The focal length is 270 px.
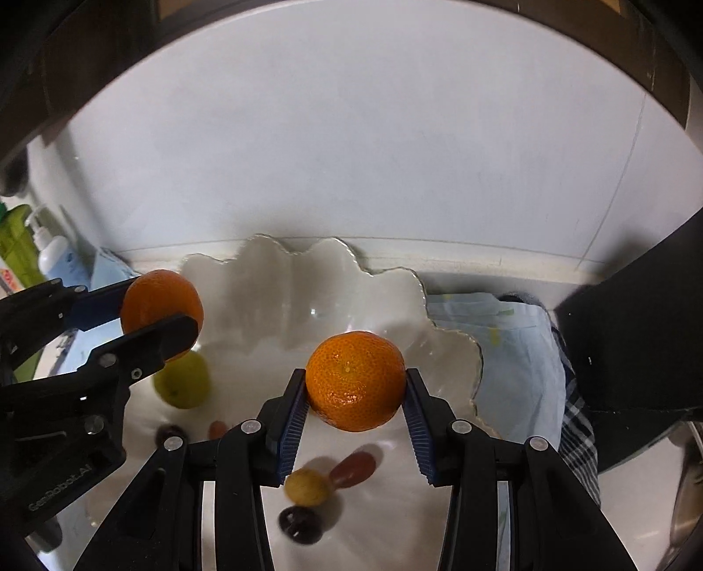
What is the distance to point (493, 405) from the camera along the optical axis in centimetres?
16.9

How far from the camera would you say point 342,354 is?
10.6 centimetres

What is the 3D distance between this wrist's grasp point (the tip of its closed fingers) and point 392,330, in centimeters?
5.5

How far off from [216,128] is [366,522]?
274mm

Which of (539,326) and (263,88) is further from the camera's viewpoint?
(539,326)

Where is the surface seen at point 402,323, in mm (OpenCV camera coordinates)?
(30, 13, 172)

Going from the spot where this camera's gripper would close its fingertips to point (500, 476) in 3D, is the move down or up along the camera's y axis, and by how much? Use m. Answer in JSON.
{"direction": "down", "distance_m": 0.017}

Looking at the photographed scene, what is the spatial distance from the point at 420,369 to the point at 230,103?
0.697ft

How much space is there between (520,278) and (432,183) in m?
0.12

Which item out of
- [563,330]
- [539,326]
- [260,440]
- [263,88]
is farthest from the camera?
[563,330]

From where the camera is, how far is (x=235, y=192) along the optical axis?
18.6cm

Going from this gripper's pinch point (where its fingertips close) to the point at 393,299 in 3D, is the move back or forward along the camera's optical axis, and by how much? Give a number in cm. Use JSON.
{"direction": "forward", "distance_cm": 4.7}

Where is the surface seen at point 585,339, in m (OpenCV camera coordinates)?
(0.198, 0.032, 0.170)

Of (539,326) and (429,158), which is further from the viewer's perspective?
(539,326)

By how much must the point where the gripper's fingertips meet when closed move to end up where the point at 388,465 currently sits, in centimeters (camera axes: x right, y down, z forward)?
(1.9, 6.5, 1.7)

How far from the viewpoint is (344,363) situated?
10.3 cm

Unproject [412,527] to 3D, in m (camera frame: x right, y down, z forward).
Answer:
(0.031, 0.123, 0.107)

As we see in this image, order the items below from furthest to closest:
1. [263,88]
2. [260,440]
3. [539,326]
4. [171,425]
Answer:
1. [539,326]
2. [171,425]
3. [263,88]
4. [260,440]

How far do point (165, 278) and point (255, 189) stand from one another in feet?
0.35

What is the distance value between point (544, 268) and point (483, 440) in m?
0.21

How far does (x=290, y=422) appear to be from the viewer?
0.08m

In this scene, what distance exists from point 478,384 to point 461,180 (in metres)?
0.13

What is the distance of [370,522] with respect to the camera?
0.12 meters

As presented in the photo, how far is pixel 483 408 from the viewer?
17.1 cm

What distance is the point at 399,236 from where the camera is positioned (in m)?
0.21

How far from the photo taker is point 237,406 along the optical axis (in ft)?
0.60
